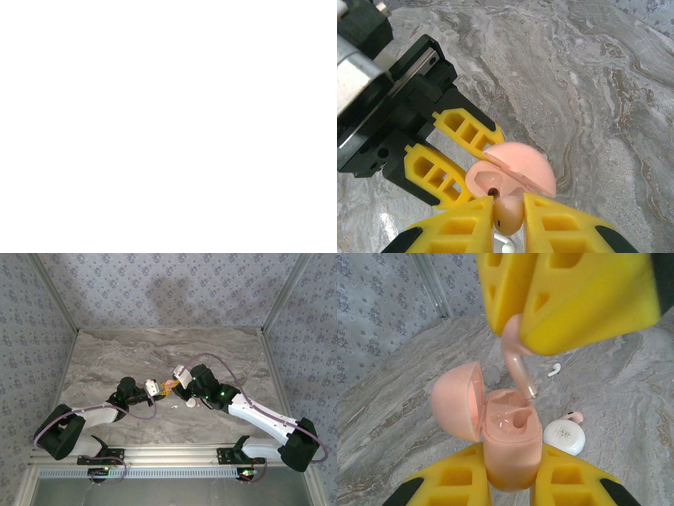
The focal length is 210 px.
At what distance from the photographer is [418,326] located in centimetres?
71.3

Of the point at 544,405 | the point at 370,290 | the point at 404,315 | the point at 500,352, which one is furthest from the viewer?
the point at 404,315

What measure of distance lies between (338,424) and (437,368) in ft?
0.70

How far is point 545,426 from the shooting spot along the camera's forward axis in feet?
0.93

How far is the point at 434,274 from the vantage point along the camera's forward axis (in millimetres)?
725

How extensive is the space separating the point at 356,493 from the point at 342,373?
35.1 cm

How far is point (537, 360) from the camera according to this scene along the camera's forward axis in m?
0.41

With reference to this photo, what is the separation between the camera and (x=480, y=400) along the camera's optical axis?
0.08m

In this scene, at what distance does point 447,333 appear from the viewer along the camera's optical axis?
62.3cm

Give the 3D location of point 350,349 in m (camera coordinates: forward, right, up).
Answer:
(0.515, -0.398, 0.077)

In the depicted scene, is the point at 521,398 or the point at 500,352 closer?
the point at 521,398

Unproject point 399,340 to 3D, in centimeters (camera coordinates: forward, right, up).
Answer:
(64.5, -34.1, 12.4)

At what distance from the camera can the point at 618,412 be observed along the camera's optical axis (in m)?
0.27

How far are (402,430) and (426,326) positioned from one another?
47.5cm

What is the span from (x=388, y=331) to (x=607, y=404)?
24.37 inches

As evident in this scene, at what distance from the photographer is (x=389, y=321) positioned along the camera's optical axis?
2.013 ft

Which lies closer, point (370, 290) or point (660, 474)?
point (660, 474)

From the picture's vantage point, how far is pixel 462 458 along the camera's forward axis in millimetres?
73

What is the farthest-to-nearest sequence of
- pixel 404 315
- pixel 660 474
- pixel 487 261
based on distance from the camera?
pixel 404 315
pixel 660 474
pixel 487 261

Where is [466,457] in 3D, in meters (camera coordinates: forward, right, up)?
(0.074, -0.015, -0.028)

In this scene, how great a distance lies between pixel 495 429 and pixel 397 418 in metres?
0.36

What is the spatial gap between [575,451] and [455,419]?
205 mm
